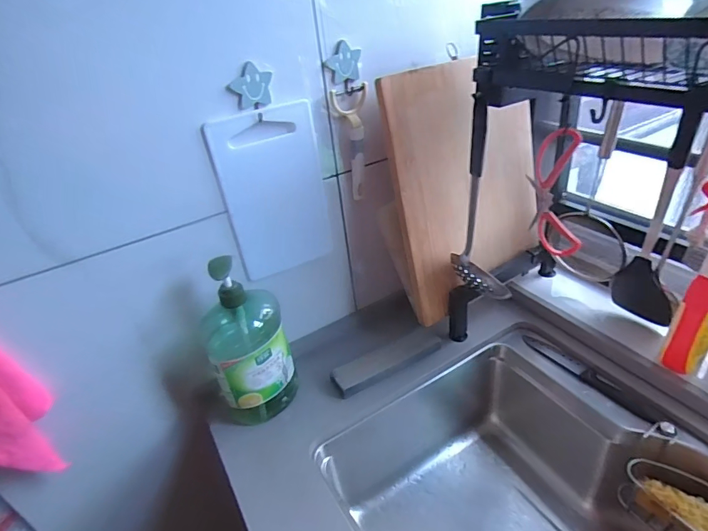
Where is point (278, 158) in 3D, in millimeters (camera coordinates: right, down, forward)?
(-110, -155, 635)

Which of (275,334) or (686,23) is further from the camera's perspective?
(275,334)

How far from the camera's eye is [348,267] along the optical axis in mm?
797

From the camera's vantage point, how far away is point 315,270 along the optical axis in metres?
0.767

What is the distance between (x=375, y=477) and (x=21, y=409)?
561mm

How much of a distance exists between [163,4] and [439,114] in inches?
17.42

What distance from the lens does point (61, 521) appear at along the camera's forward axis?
771 millimetres

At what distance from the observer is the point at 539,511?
74.7 centimetres

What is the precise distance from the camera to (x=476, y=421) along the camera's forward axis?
2.817 ft

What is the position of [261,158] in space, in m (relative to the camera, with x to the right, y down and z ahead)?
(-0.131, -0.153, 0.621)

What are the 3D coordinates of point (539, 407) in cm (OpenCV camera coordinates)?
(35.6, 27.2, 83.8)

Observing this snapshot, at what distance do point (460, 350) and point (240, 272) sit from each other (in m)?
0.410

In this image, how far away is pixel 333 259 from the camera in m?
0.777

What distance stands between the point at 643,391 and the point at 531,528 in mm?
295

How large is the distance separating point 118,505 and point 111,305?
1.398ft

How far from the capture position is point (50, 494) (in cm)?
74.3

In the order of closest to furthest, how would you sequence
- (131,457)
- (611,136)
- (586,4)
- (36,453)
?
(586,4), (36,453), (611,136), (131,457)

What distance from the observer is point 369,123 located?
2.166 ft

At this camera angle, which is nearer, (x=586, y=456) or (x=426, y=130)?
(x=426, y=130)

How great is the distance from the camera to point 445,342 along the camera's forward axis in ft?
2.577

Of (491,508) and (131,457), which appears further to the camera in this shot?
(131,457)

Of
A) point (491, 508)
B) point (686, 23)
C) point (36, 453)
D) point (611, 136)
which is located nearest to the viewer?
point (686, 23)

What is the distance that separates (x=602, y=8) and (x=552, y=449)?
27.77 inches
